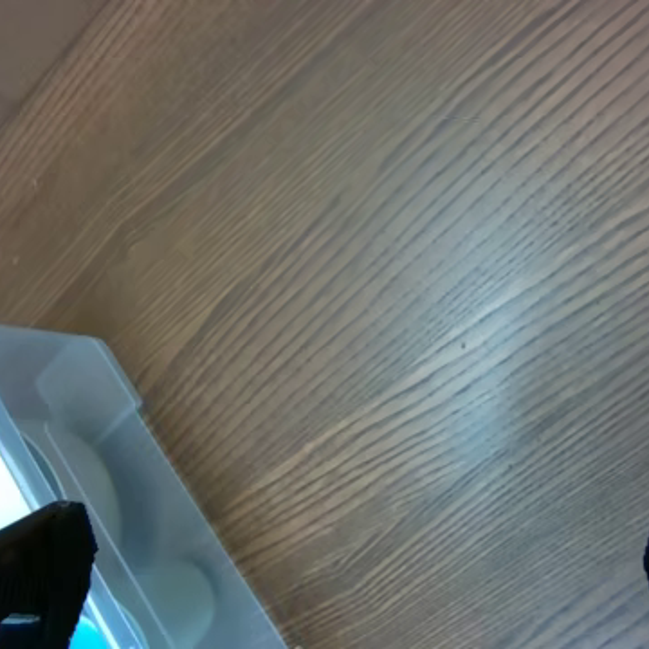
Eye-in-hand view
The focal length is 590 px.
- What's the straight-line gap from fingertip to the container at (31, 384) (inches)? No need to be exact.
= 14
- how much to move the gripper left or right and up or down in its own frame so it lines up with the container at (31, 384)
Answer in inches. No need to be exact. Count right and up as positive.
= [-8, -5]
